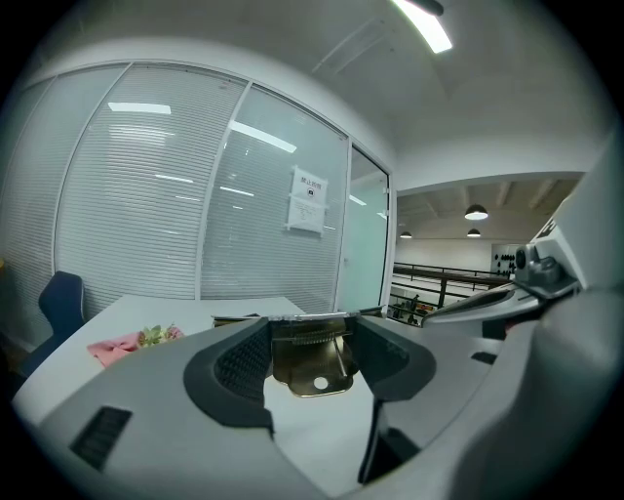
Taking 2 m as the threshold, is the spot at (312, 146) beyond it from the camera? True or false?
False
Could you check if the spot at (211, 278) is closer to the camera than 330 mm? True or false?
False
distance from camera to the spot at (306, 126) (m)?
1.097 m
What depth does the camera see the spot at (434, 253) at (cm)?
302.6 cm
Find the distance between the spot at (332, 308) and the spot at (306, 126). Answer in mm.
1708 mm
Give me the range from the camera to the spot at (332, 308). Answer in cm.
136.2 cm
